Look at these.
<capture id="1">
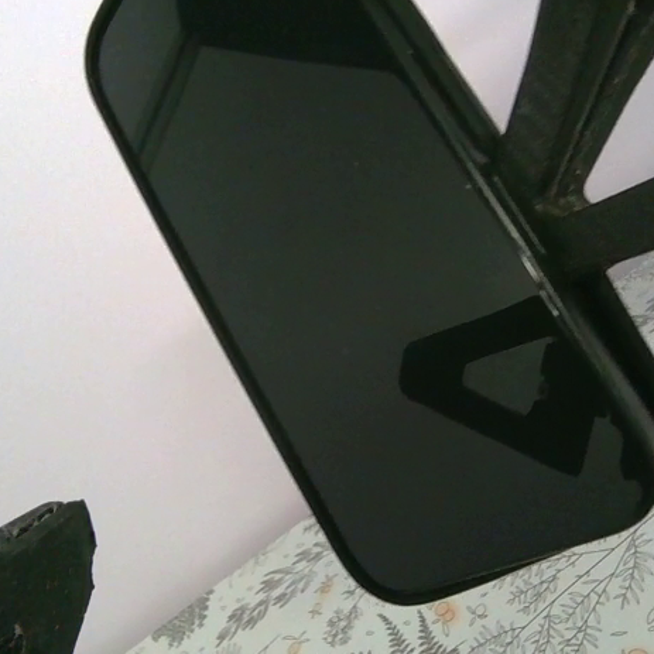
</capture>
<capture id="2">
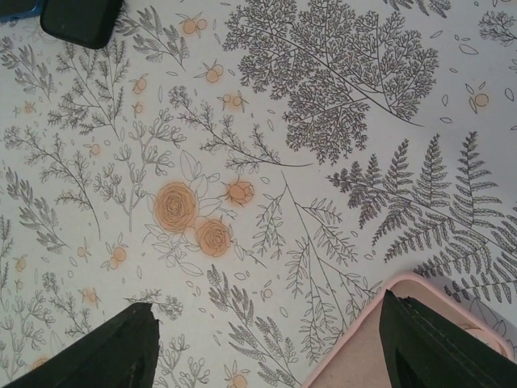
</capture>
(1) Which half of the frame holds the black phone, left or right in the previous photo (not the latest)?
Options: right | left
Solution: right
